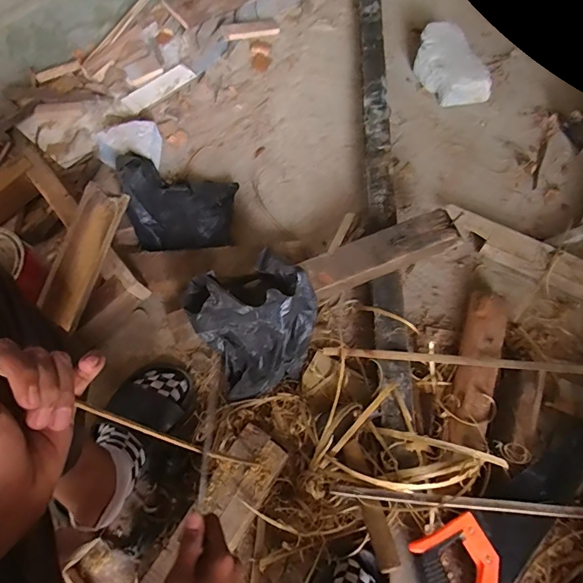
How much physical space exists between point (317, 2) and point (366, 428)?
1.087 meters

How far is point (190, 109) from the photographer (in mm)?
981

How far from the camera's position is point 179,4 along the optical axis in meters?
1.037

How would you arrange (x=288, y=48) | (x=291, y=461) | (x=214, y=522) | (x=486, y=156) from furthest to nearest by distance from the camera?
1. (x=288, y=48)
2. (x=486, y=156)
3. (x=291, y=461)
4. (x=214, y=522)

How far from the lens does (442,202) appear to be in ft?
2.905

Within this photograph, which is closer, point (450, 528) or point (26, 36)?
point (450, 528)

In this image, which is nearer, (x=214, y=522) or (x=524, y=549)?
(x=214, y=522)

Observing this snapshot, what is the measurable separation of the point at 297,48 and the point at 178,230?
0.599 m

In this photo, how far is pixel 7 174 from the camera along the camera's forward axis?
0.776 metres

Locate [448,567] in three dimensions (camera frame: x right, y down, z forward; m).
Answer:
(0.232, 0.406, 0.624)

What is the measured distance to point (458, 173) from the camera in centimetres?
90.6

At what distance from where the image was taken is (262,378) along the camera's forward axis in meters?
0.645

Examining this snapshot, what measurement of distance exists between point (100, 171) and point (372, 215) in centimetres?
59.3

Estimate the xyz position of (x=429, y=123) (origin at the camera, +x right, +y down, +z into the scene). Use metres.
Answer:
(0.314, -0.382, 0.964)

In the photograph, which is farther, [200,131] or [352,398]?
[200,131]

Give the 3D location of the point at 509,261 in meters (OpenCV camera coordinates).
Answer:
(0.414, -0.058, 0.807)

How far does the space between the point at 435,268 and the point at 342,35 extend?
67.6 centimetres

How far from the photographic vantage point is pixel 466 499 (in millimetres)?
578

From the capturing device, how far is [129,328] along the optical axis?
77.9 centimetres

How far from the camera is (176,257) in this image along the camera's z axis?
796 mm

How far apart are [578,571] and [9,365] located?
775mm

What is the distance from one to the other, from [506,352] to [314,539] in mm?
445

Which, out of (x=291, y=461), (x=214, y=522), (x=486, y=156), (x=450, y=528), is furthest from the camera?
(x=486, y=156)
